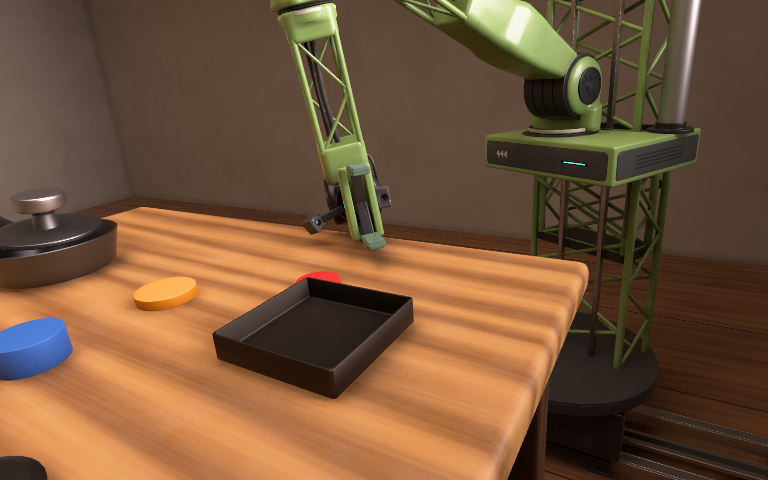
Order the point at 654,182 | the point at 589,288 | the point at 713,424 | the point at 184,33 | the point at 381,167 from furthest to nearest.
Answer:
the point at 184,33 → the point at 381,167 → the point at 589,288 → the point at 713,424 → the point at 654,182

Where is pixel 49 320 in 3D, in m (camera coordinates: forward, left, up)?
(0.482, 0.341, -0.082)

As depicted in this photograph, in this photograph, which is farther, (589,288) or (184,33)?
(184,33)

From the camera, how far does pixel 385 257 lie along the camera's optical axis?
0.666 metres

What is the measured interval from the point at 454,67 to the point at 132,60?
126.46 inches

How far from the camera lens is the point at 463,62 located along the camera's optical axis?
284.5 cm

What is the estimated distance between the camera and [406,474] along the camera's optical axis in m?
0.303

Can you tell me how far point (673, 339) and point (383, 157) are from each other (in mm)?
2119

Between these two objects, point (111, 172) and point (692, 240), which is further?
point (111, 172)

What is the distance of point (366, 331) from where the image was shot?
46.8 centimetres

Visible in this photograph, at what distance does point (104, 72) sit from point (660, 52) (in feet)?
16.720

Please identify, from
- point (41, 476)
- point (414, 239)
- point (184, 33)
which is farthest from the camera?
point (184, 33)

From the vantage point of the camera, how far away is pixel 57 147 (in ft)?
14.407

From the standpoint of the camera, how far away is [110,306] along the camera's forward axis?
0.575m

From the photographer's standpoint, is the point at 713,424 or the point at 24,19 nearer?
the point at 713,424

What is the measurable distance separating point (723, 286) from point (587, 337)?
1.265 m

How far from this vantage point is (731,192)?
2.372m

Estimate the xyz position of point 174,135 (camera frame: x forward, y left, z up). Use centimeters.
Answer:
(442.8, 196.3, 97.9)

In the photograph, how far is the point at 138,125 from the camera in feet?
15.282

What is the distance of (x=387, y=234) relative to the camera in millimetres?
3273

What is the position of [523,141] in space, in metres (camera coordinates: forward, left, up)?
(1.081, -0.319, 0.225)

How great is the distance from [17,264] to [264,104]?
3347mm

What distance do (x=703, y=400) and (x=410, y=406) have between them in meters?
1.554
